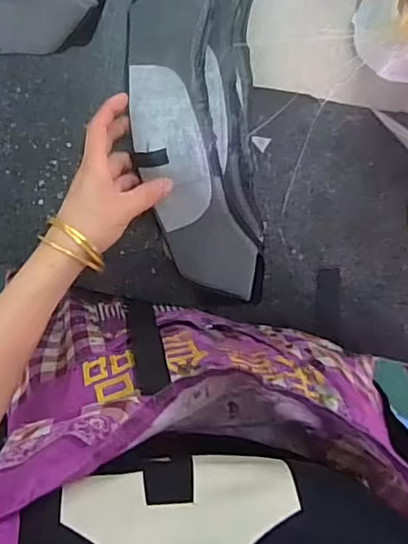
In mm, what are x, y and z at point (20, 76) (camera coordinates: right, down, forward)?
(-170, -181, 454)

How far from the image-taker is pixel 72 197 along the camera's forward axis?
1.342 ft

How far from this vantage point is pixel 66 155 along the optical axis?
48.2 centimetres

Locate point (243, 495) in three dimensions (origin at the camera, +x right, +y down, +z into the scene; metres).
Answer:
(0.012, 0.087, 0.227)

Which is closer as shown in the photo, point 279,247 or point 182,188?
point 182,188

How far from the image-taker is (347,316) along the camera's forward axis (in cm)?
56.4

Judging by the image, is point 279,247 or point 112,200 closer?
point 112,200

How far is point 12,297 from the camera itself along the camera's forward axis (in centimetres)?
37.7

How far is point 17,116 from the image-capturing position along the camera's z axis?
46.3 cm

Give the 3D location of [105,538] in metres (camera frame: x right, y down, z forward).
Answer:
(-0.040, 0.101, 0.209)

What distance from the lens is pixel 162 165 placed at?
44.6cm

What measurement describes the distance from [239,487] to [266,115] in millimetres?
353

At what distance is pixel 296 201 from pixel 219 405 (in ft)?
0.90

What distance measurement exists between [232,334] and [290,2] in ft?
0.96

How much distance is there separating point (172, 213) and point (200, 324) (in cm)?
10.4

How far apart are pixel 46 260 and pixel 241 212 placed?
0.19m

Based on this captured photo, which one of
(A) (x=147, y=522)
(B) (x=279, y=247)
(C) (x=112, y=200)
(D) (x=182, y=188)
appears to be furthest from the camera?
(B) (x=279, y=247)

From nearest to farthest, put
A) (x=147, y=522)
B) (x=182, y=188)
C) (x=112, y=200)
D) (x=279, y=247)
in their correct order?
(x=147, y=522), (x=112, y=200), (x=182, y=188), (x=279, y=247)

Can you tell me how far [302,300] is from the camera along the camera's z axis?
1.805 ft

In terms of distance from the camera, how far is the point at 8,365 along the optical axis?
36.9 cm

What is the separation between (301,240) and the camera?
1.764ft
